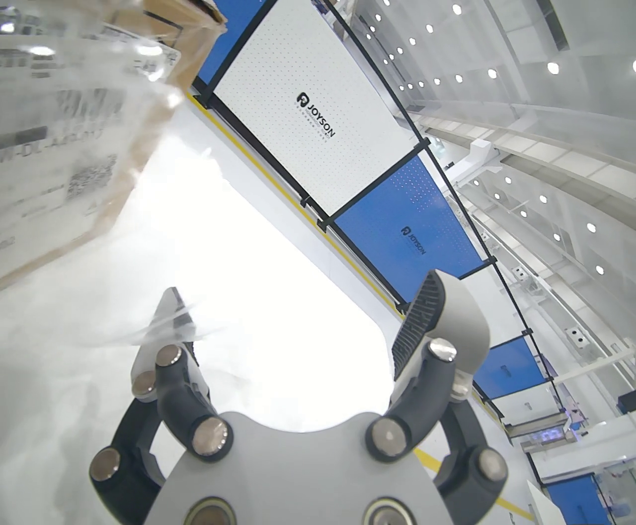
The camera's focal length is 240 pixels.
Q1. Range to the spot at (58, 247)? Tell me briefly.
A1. The depth is 13.6 centimeters.

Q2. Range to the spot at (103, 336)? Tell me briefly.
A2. The depth is 14.8 centimeters.

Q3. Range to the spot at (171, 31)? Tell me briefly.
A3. The depth is 8.2 centimeters.

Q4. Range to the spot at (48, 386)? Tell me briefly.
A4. The depth is 11.9 centimeters.

